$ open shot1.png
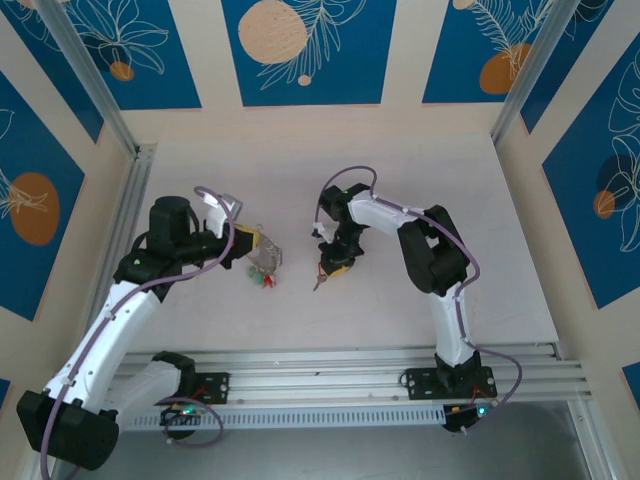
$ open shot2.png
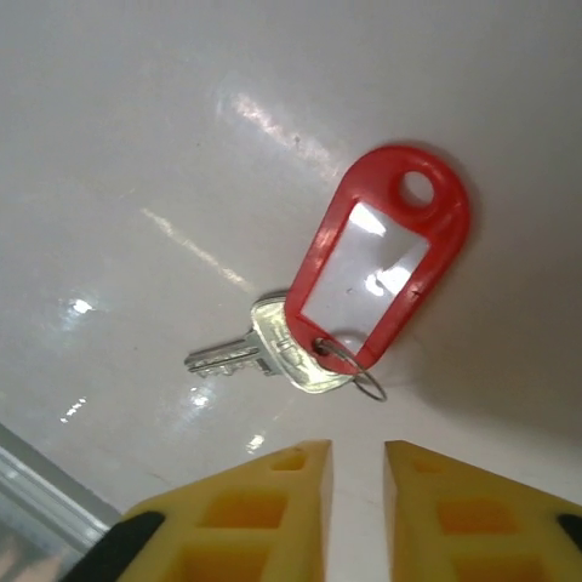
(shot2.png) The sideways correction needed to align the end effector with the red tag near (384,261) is 4 mm right.
